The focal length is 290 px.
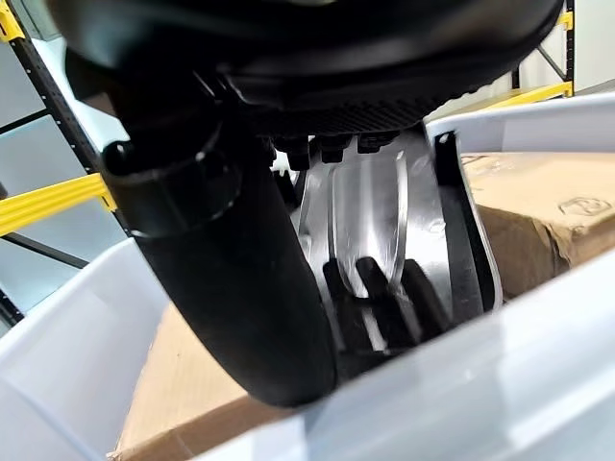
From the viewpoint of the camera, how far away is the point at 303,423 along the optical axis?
92 millimetres

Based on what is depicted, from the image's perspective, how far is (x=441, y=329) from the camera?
0.349ft

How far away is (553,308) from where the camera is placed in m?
0.086

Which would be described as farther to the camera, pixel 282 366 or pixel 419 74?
pixel 282 366

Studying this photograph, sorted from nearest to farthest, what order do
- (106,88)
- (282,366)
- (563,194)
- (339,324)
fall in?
1. (106,88)
2. (282,366)
3. (339,324)
4. (563,194)

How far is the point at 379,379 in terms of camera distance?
0.089m

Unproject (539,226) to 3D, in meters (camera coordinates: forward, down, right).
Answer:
(0.170, -0.008, 0.138)

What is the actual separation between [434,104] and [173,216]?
5.7cm

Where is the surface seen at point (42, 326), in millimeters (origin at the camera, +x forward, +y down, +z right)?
(227, 68, -206)

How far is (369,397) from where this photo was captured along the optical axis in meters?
0.090

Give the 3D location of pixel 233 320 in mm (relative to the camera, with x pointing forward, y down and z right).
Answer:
(63, 17, -16)

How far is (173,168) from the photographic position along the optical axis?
0.047 m

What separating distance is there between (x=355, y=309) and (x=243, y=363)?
6.0 centimetres

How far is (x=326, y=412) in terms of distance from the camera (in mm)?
91

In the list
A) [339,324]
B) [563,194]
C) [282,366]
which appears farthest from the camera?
[563,194]

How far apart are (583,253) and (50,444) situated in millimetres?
330

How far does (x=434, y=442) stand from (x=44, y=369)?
0.258m

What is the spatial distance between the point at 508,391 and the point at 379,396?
0.035 m

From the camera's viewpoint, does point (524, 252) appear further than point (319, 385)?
Yes

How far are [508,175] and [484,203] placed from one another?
0.062 meters

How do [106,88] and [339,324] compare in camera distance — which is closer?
[106,88]

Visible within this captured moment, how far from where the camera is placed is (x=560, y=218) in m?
0.160

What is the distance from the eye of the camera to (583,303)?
8.4cm
